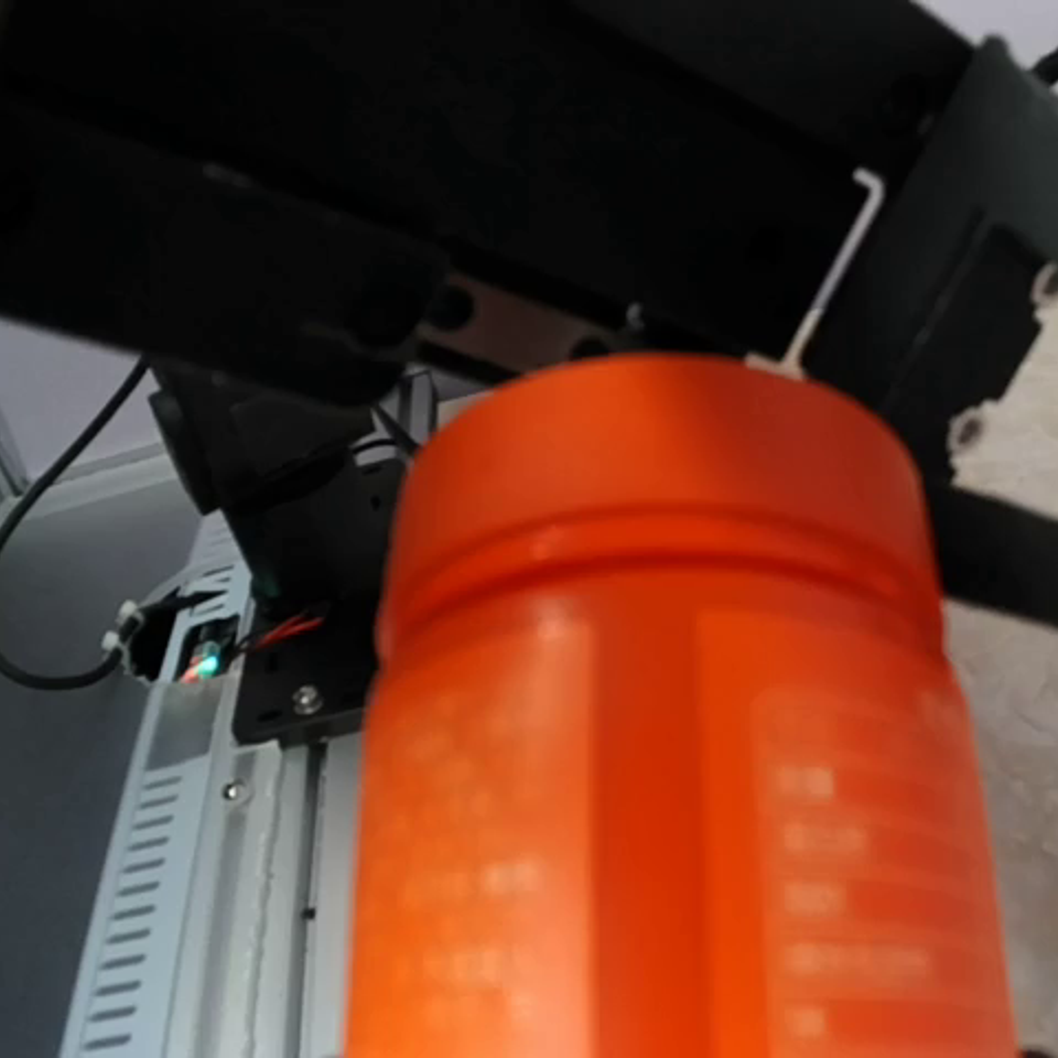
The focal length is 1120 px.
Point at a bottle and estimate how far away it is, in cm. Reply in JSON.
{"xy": [671, 803], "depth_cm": 6.7}
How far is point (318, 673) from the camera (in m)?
0.44
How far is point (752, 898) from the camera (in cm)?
6.5
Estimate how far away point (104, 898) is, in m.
0.37
